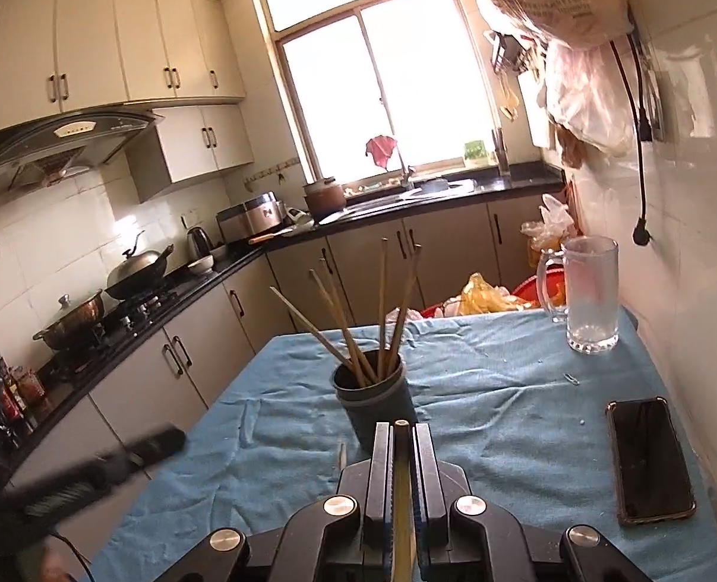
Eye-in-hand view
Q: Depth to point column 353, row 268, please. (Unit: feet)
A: approximately 5.6 ft
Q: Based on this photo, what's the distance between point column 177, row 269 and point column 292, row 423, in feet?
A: approximately 5.7 ft
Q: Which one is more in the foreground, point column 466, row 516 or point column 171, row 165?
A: point column 466, row 516
